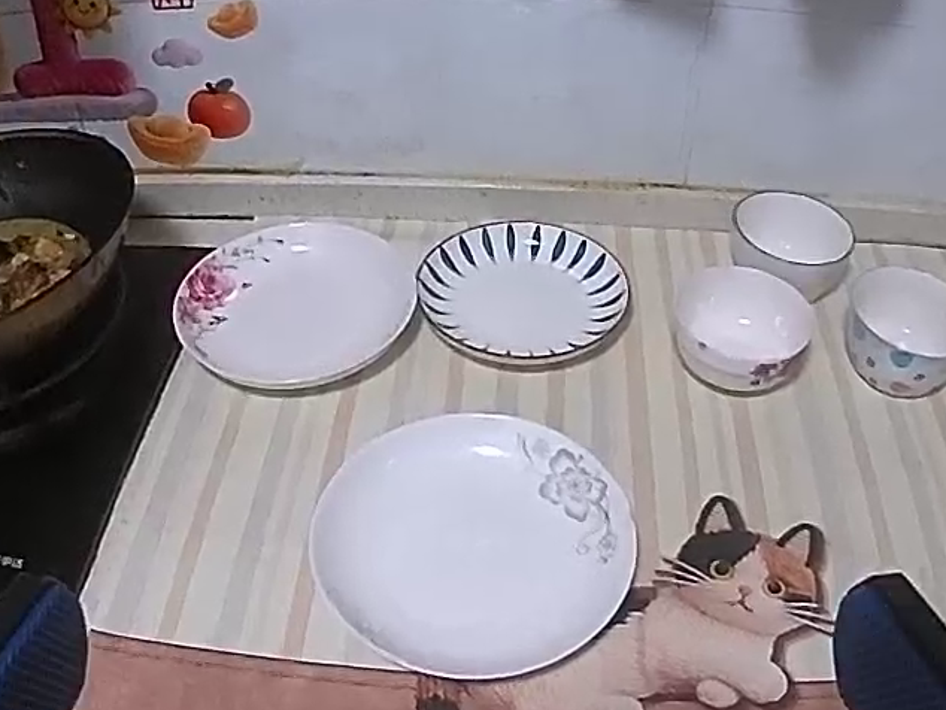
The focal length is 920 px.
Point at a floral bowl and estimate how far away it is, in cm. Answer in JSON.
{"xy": [745, 327], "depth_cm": 75.7}
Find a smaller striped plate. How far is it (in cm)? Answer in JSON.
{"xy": [525, 290], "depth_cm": 80.8}
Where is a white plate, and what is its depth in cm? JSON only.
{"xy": [473, 548], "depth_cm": 60.7}
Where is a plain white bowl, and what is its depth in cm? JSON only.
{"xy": [794, 242], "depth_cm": 85.1}
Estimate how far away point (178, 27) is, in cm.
75.0
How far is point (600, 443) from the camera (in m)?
0.677
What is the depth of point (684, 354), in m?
0.726
